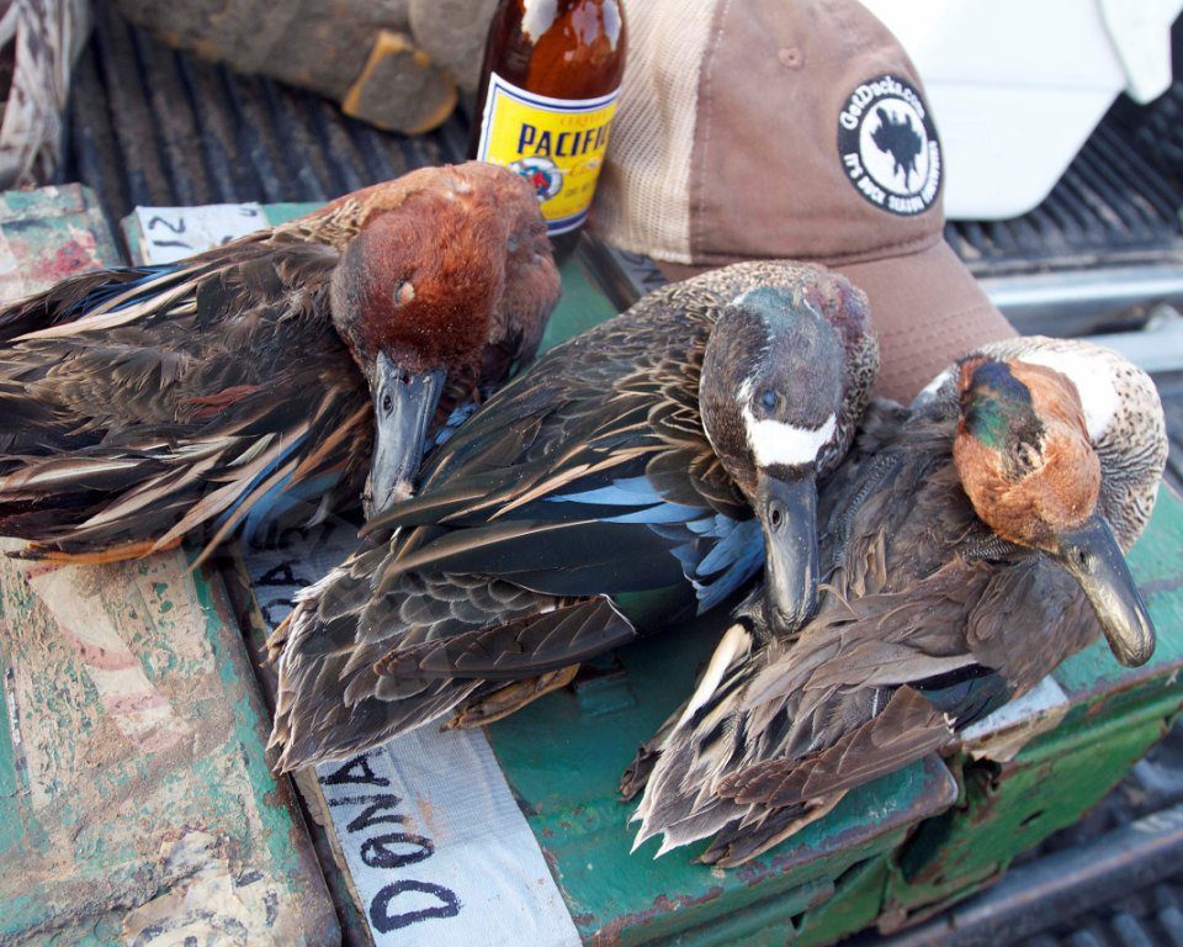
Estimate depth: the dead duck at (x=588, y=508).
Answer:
46.4 centimeters
